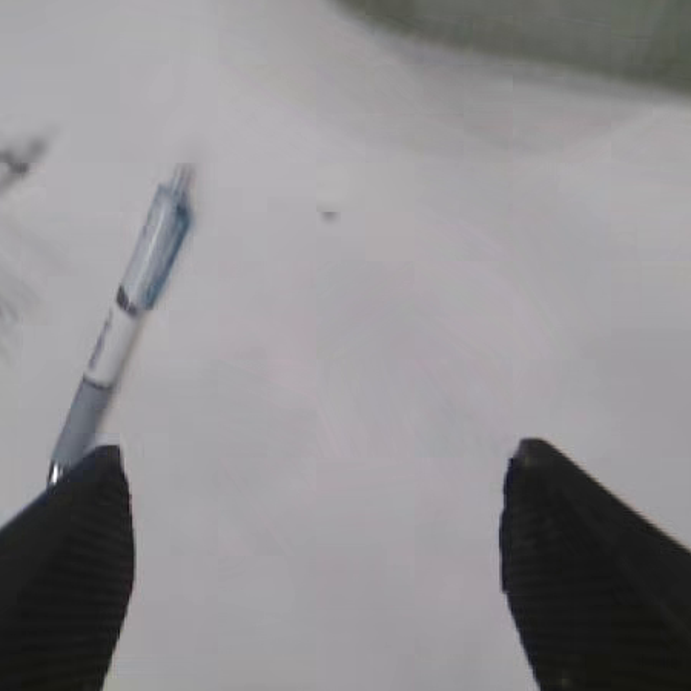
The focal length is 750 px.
Question: Would rotating the camera to the right push the basket at (561, 28) further from the centre of view?
Options: no | yes
Answer: no

Question: If I crop the image to keep only what lies left of the gripper, will the blue pen at (131, 298) still be in the crop?
Options: no | yes
Answer: yes

Question: If the photo were rotated 180 degrees, which side would the basket at (561, 28) end up on, left or right?
Options: left | right
Answer: left

